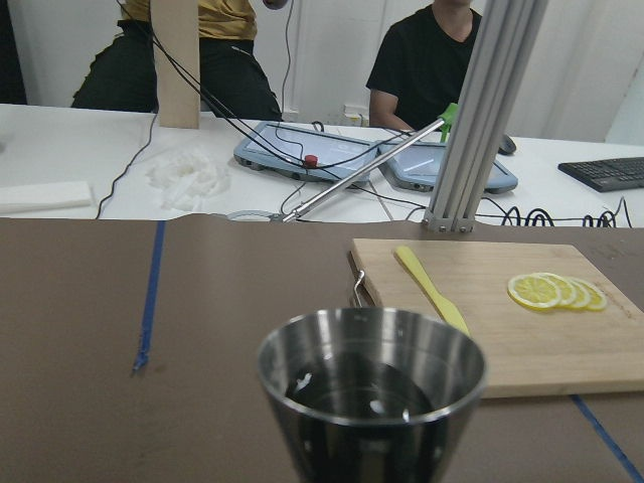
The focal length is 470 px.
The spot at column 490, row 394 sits 17 in from the camera.
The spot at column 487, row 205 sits 40 in from the camera.
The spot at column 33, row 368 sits 15 in from the camera.
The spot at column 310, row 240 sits 24 in from the camera.
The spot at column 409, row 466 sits 7 in from the camera.
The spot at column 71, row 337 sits 17 in from the camera.
